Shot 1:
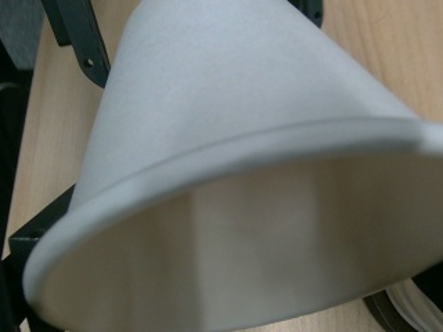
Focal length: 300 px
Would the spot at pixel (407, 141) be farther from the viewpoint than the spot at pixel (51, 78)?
No.

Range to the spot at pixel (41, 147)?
Maybe 0.195 m.

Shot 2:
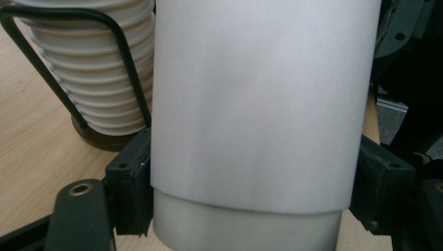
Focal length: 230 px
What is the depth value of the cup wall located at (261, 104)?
That's 0.052 m.

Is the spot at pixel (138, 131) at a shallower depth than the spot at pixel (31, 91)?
Yes.

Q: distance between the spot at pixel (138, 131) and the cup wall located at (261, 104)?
Around 0.187 m, point to point.

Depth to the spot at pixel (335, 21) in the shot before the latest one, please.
Approximately 0.241 m.

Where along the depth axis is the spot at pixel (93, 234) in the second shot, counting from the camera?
The depth is 0.049 m.

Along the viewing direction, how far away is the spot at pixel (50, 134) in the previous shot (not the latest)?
Its depth is about 0.198 m.

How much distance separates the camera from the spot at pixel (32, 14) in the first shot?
About 0.915 m.

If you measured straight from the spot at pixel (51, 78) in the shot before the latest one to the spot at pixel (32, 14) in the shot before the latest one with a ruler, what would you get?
Roughly 0.931 m in a straight line.

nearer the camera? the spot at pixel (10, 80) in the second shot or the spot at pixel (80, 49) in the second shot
Should be the spot at pixel (80, 49) in the second shot.

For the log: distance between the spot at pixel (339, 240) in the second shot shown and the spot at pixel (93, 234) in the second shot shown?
It comes to 0.185 m.

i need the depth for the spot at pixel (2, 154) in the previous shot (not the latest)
About 0.279 m from the camera.

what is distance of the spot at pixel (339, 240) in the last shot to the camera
I'd say 0.174 m.

